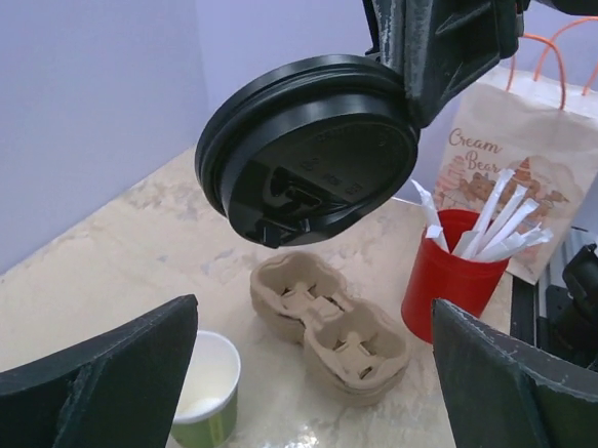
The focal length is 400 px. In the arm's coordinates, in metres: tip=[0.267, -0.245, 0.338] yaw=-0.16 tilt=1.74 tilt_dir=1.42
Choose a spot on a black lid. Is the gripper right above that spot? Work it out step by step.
Black lid: at (311, 147)
Spot straight below the gripper: below the picture
Error right in the picture ≈ -0.003 m
Error up in the picture ≈ 0.025 m
Picture right, in the arm's axes = (cos(yaw), sin(yaw)) = (cos(-0.16), sin(-0.16)) = (0.987, -0.159)
Picture up, in the arm's axes = (-sin(yaw), cos(yaw)) = (0.159, 0.987)
Move = error right × picture right + error up × picture up = -0.003 × (0.987, -0.159) + 0.025 × (0.159, 0.987) = (0.001, 0.025) m
New position = tip + move = (0.267, -0.245) + (0.001, 0.025) = (0.268, -0.220) m
Distance to move = √(0.001² + 0.025²) = 0.025 m
Lined up (within 0.02 m)? 0.025 ≥ 0.02, so no
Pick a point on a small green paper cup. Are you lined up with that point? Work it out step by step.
Small green paper cup: at (206, 413)
Spot straight below the gripper: below the picture
Error right in the picture ≈ -0.089 m
Error up in the picture ≈ 0.072 m
Picture right, in the arm's axes = (cos(yaw), sin(yaw)) = (cos(-0.16), sin(-0.16)) = (0.987, -0.159)
Picture up, in the arm's axes = (-sin(yaw), cos(yaw)) = (0.159, 0.987)
Move = error right × picture right + error up × picture up = -0.089 × (0.987, -0.159) + 0.072 × (0.159, 0.987) = (-0.076, 0.085) m
New position = tip + move = (0.267, -0.245) + (-0.076, 0.085) = (0.191, -0.160) m
Distance to move = √((-0.076)² + 0.085²) = 0.114 m
Lined up (within 0.02 m)? 0.114 ≥ 0.02, so no
